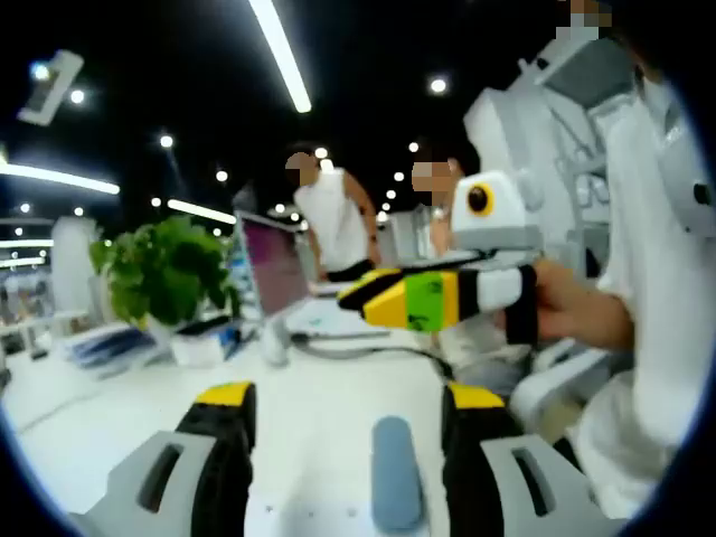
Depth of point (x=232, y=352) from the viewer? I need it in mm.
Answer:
Estimated at 372 mm.
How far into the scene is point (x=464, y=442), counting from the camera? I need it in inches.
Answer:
It's about 2.4 in away.
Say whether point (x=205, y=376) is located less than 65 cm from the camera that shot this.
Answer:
Yes.
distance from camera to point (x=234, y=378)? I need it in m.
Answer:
It's about 0.277 m away.
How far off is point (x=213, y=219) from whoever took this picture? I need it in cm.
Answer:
I'd estimate 465.6 cm.
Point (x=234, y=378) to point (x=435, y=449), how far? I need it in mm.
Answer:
Looks like 268 mm.
